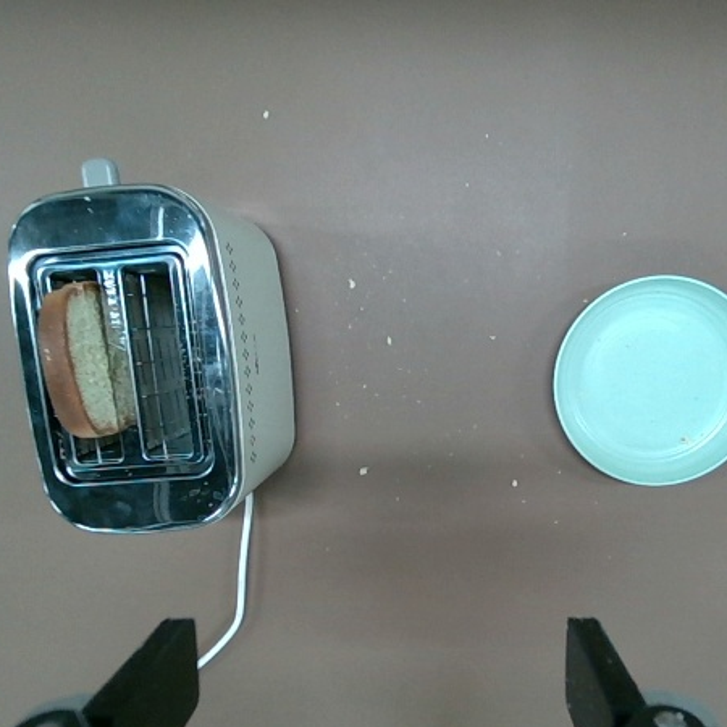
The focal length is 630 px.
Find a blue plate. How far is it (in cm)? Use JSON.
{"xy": [661, 367], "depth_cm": 59.8}
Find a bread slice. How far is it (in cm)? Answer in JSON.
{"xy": [86, 367], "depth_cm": 40.7}
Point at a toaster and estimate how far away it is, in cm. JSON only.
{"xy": [183, 270], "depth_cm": 42.9}
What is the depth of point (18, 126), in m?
0.597
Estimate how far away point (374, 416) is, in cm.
62.1
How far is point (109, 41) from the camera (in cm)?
58.4
